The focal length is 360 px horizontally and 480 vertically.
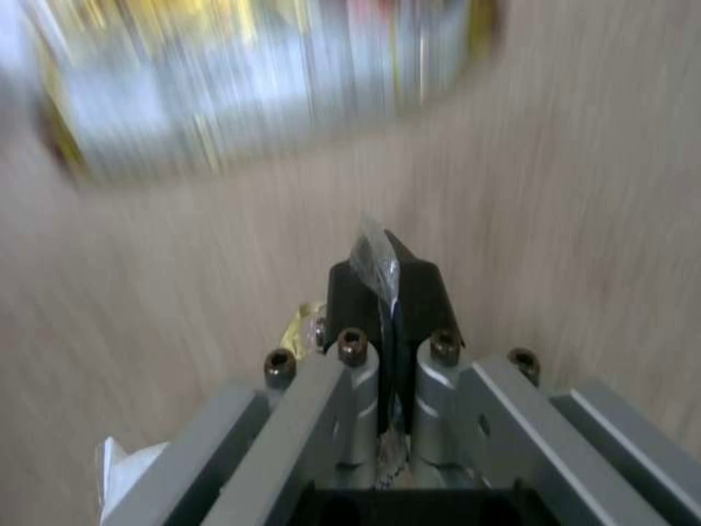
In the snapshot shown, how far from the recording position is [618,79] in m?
0.14

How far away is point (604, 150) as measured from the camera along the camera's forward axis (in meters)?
0.14

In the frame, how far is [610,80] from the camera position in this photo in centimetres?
14.2

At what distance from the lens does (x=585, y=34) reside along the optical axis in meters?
0.15

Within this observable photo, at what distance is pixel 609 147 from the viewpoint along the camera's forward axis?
0.14m

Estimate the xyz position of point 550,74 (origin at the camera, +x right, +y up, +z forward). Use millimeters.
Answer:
(81, 58, 144)

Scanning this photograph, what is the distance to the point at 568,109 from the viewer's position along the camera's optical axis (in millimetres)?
140

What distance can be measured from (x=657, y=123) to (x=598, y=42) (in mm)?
34

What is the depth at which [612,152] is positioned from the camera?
0.14 metres

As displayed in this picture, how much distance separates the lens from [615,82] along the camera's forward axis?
0.14 meters

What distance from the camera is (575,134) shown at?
0.14 meters

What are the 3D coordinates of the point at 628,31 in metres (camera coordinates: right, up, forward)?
(0.115, 0.073, 0.147)

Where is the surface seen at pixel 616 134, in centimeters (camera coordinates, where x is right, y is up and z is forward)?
(10.3, 3.8, 13.7)
